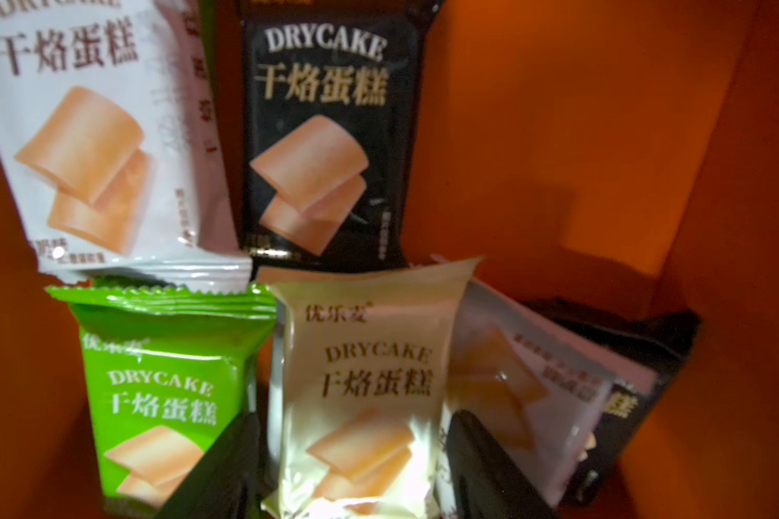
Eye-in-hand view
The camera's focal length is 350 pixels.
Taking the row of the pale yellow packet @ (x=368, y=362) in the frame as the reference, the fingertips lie below it.
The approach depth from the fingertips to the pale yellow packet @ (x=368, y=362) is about 0.007 m.
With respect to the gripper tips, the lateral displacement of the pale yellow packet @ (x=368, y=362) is 0.005 m to the right.
